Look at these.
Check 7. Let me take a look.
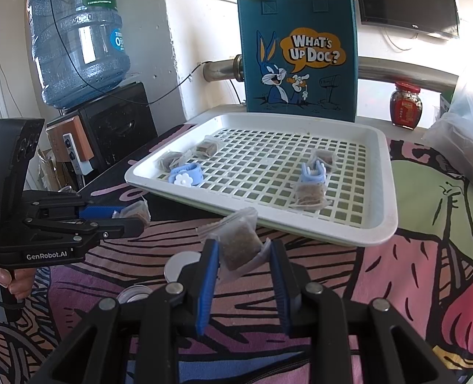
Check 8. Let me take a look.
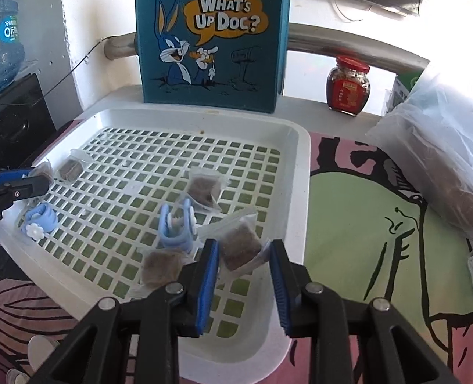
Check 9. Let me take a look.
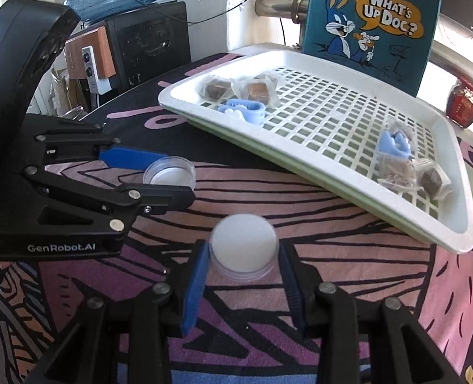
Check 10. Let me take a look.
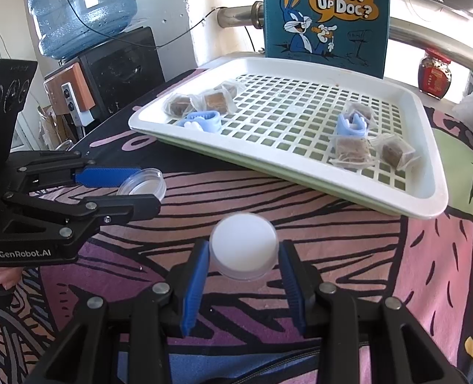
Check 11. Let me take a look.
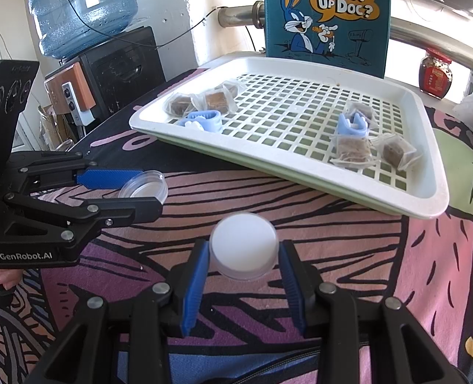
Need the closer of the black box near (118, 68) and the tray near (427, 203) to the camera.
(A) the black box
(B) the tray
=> B
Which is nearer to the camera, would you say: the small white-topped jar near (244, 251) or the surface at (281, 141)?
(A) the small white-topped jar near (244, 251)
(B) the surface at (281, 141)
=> A
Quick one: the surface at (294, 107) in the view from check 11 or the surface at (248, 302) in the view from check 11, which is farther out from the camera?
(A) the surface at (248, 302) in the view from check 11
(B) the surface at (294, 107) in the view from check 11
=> B
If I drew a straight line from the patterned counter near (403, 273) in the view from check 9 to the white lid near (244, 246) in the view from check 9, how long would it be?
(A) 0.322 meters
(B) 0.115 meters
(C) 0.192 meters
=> B
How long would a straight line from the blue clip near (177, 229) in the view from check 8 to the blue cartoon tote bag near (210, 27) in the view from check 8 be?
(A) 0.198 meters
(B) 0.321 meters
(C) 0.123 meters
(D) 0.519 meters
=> B
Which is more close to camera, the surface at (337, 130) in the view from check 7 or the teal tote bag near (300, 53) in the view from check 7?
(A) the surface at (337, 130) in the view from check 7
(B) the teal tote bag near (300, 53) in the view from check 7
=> A
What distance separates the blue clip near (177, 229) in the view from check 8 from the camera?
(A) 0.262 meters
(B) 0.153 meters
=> B
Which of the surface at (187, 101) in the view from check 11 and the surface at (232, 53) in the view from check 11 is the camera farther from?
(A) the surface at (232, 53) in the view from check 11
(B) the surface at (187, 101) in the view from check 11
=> A
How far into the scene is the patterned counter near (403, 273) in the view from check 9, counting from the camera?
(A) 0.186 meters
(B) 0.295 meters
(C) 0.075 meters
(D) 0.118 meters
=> D
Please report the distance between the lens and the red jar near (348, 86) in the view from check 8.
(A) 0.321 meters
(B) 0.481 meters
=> A
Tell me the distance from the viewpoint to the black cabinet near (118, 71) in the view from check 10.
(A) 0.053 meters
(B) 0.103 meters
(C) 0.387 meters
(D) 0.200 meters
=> C
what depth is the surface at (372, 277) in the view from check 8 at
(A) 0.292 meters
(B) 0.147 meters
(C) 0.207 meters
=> B
